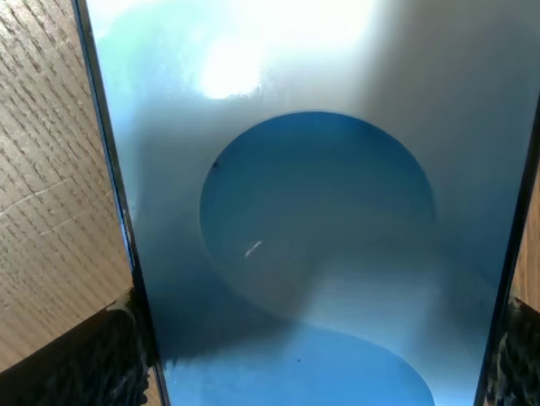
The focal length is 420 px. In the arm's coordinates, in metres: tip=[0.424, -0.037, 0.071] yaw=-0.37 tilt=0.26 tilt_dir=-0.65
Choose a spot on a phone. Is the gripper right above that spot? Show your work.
Phone: at (323, 70)
Spot straight below the gripper: (320, 322)
Error right in the image: about 0.001 m
Error up in the image: about 0.056 m
Image right, in the arm's axes = (cos(yaw), sin(yaw)) = (cos(-0.37), sin(-0.37)) = (0.932, -0.362)
Image up, in the arm's axes = (-sin(yaw), cos(yaw)) = (0.362, 0.932)
Move = error right * image right + error up * image up = 0.001 * (0.932, -0.362) + 0.056 * (0.362, 0.932) = (0.021, 0.052) m
New position = tip + move = (0.424, -0.037) + (0.021, 0.052) = (0.445, 0.015) m
Length of the move = sqrt(0.021^2 + 0.052^2) = 0.056 m
Lined up (within 0.02 m)? 0.056 >= 0.02, so no
